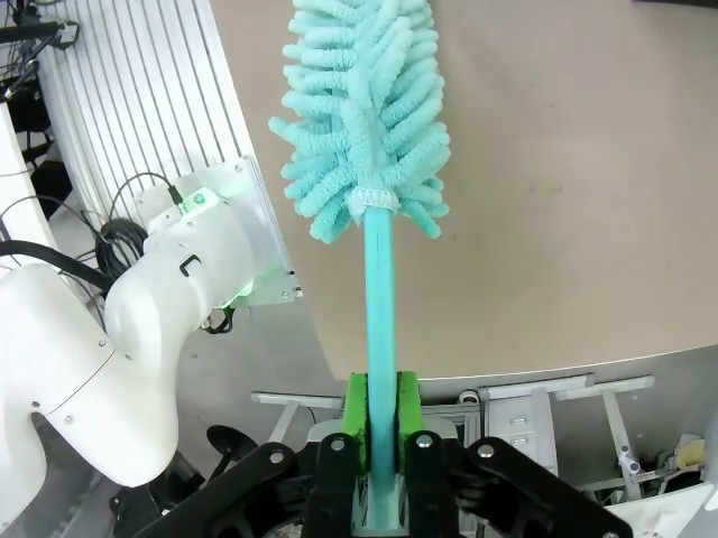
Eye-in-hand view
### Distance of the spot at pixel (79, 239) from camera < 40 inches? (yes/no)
Yes.

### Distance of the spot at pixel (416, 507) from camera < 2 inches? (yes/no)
No.

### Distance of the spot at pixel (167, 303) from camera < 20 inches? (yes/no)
Yes.

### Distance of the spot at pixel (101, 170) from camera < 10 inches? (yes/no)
No.

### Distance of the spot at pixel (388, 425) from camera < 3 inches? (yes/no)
No.

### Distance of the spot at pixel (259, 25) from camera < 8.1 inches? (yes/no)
No.

